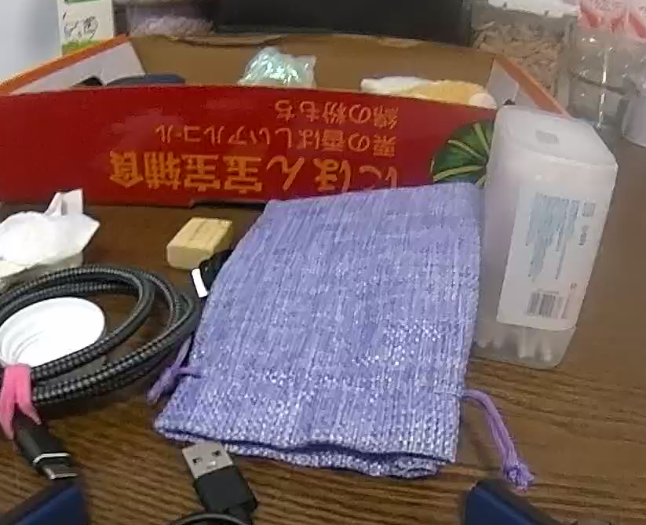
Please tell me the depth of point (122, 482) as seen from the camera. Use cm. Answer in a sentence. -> From the lens, point (122, 482) is about 15.4 cm away.
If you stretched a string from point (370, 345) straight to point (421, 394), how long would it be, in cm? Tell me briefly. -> Straight-line distance, point (370, 345) to point (421, 394): 2.5 cm.
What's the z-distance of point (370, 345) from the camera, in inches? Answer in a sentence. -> Point (370, 345) appears at a camera distance of 7.1 in.
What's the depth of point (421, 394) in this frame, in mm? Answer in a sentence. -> The distance from the camera to point (421, 394) is 163 mm.
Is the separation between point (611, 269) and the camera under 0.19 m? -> No
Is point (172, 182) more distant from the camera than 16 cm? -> Yes
